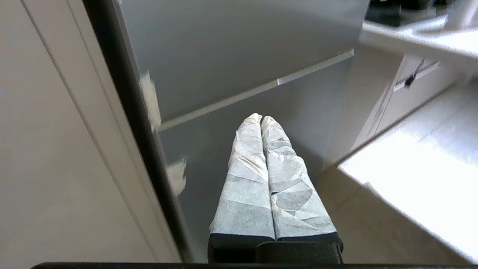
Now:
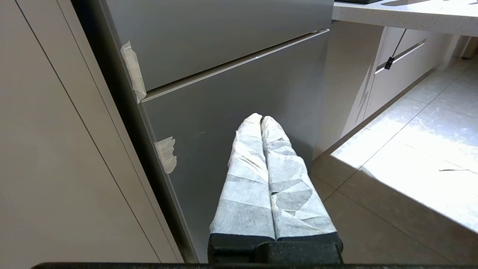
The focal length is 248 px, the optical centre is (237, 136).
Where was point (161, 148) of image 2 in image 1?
[173, 173]
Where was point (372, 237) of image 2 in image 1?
[371, 259]
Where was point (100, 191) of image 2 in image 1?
[108, 206]
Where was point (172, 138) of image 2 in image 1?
[184, 163]
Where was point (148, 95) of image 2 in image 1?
[163, 124]
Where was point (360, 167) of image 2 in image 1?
[367, 184]
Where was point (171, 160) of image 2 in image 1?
[181, 181]
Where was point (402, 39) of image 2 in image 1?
[425, 59]
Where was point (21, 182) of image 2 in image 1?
[32, 199]
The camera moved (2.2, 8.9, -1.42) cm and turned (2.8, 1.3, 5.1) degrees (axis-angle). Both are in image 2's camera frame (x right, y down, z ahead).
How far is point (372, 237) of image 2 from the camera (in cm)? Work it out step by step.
Same point in image 1: (371, 259)
Lens distortion: small
With the camera's turn undone = (371, 259) rotated by (-2.8, -1.3, -5.1) degrees = (378, 260)
Disparity in y = 260 − 237 = 23 px
Pixels from centre = 260 − 136 = 124 px
Depth = (focal length × move down − pixels from centre × move ahead) ÷ disparity = (248 × 8.9 − 124 × (-1.42)) ÷ 23 = (2207.2 − (-176.08)) ÷ 23 = 2383.28 ÷ 23 = 103.6 cm
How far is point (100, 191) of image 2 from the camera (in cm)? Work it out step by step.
Same point in image 1: (108, 206)
Lens distortion: small
With the camera's turn undone = (108, 206) rotated by (-2.8, -1.3, -5.1) degrees = (106, 232)
Disparity in y = 232 − 191 = 41 px
Pixels from centre = 232 − 136 = 96 px
Depth = (focal length × move down − pixels from centre × move ahead) ÷ disparity = (248 × 8.9 − 96 × (-1.42)) ÷ 41 = (2207.2 − (-136.32)) ÷ 41 = 2343.52 ÷ 41 = 57.2 cm
